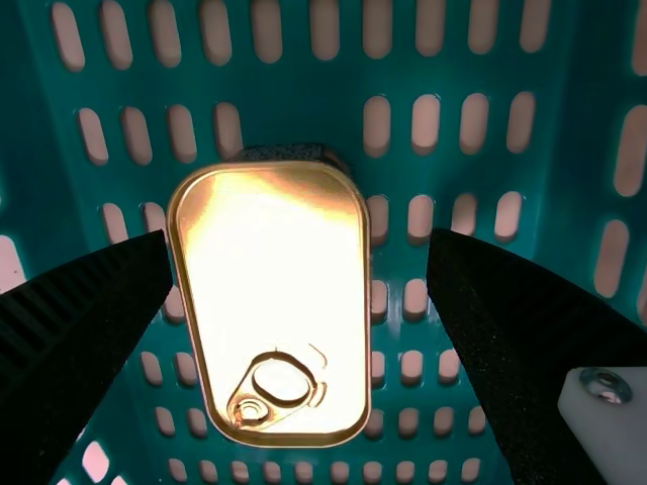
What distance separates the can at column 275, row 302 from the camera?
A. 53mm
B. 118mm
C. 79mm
B. 118mm
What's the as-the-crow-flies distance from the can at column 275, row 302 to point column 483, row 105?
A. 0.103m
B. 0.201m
A. 0.103m
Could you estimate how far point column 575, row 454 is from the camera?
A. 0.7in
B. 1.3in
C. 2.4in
C. 2.4in
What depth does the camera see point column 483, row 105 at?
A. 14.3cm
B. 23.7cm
A. 14.3cm
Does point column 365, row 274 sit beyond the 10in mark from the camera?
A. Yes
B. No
B. No
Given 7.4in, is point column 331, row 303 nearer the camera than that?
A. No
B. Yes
B. Yes
